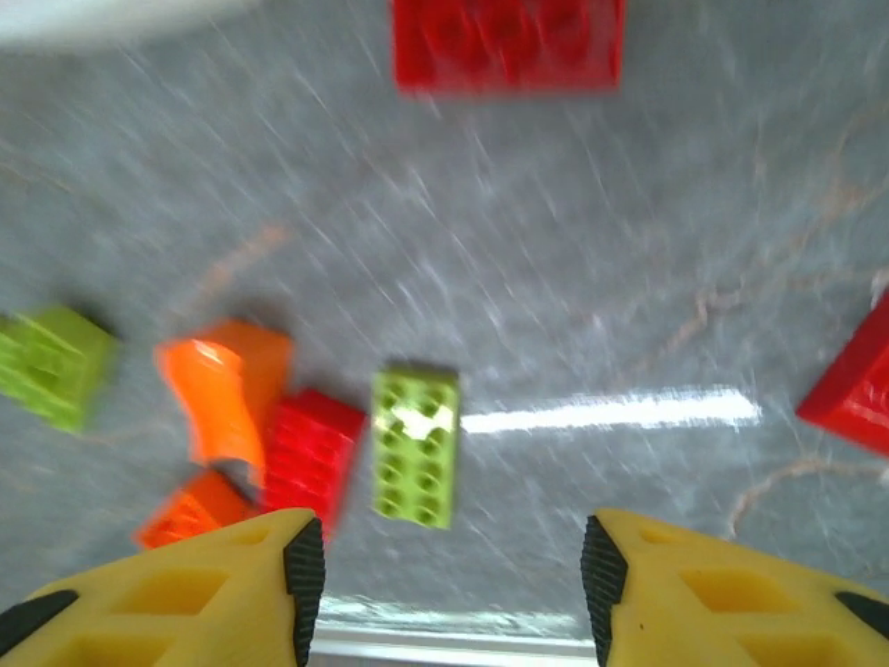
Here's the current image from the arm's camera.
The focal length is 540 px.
Input: Please find the distance between the green brick and the gripper's fingertips. I need it in inches. A rough figure will do.
Output: 4 inches
